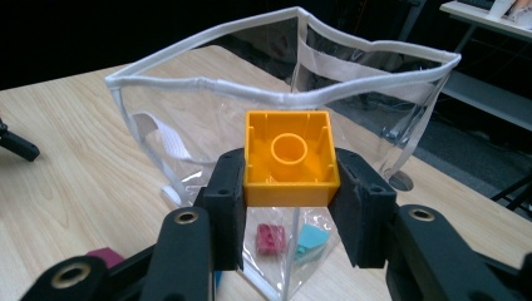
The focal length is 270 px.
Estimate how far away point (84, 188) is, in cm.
33.0
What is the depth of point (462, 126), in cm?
190.1
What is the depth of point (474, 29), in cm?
145.4
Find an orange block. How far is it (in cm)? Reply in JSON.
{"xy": [286, 187], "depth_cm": 8.8}
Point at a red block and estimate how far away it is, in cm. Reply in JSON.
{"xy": [270, 232], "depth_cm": 30.9}
